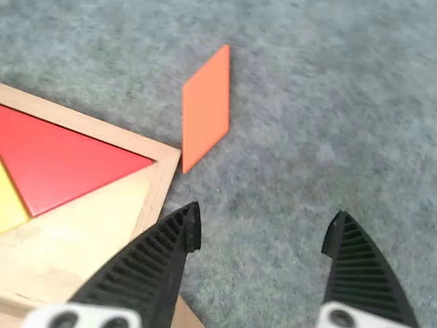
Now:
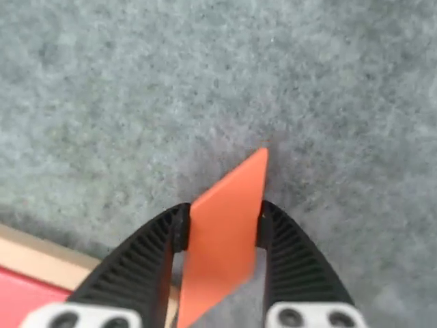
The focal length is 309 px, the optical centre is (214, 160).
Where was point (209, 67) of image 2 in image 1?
[193, 0]
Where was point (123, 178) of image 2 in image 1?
[139, 73]
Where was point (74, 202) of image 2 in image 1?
[107, 91]
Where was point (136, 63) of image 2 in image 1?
out of view
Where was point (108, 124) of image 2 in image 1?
[129, 37]
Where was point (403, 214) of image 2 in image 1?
[328, 97]
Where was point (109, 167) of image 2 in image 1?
[130, 66]
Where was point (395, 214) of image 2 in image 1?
[322, 97]
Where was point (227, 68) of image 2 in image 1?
[204, 1]
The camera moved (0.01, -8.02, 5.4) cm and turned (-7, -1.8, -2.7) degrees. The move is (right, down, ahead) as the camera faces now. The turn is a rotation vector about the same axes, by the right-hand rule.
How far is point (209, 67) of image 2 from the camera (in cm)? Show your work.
Same point in image 1: (193, 0)
Lens distortion: small
Corrected for the turn = (193, 0) rotated by (7, 1.8, 2.7) degrees = (211, -52)
Shift in y = -52 - 67 = -119 px
Pixels from centre = -52 - 160 = -212 px
Depth = (focal length * move down - pixels from centre * move ahead) / shift = (309 * (-8.02) - (-212) * 5.4) / (-119) = (-2478.18 - (-1144.8)) / (-119) = -1333.38 / (-119) = 11.2 cm
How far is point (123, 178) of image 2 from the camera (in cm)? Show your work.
Same point in image 1: (139, 73)
Lens distortion: small
Corrected for the turn = (139, 73) rotated by (7, 1.8, 2.7) degrees = (151, 28)
Shift in y = 28 - 178 = -150 px
Pixels from centre = 28 - 160 = -132 px
Depth = (focal length * move down - pixels from centre * move ahead) / shift = (309 * (-8.02) - (-132) * 5.4) / (-150) = (-2478.18 - (-712.8)) / (-150) = -1765.38 / (-150) = 11.8 cm
